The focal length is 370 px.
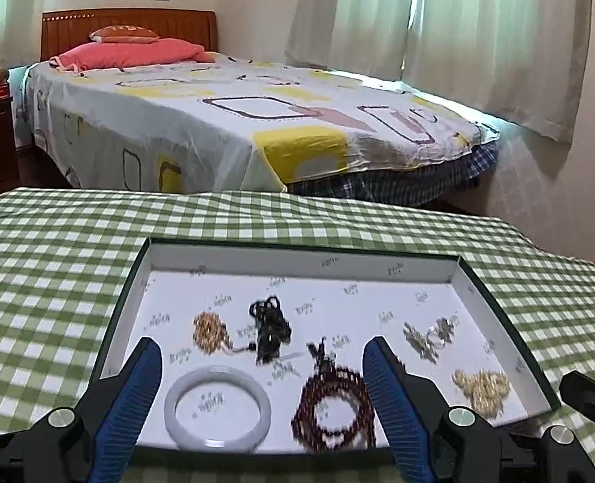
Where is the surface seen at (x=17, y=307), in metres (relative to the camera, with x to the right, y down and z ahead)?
(-0.251, 0.059, 0.260)

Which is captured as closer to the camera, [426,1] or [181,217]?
[181,217]

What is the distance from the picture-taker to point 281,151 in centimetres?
58.0

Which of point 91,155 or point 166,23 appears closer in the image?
point 91,155

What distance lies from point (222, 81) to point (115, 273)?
1042mm

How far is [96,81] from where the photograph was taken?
1.13 metres

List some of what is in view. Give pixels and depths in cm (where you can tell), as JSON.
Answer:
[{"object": "white bangle", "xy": [217, 407]}, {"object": "gold chain", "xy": [210, 331]}, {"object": "shallow white-lined tray", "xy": [305, 265], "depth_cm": 36.3}, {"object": "bed", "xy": [251, 129], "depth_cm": 59.3}]

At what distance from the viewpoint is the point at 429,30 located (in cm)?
150.9

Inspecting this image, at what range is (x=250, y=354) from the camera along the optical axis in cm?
27.1

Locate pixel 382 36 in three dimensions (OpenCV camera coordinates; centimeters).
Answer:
(45.7, -105.3, 165.9)

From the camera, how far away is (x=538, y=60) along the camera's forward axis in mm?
1217

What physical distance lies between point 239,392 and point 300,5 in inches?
90.09

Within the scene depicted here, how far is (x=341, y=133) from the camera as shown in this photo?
683 millimetres

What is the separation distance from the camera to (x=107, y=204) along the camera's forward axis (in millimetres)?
437

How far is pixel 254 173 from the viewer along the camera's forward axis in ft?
1.84

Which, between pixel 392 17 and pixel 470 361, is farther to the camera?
pixel 392 17

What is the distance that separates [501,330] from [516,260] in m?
0.23

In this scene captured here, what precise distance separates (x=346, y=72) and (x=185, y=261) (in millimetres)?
1858
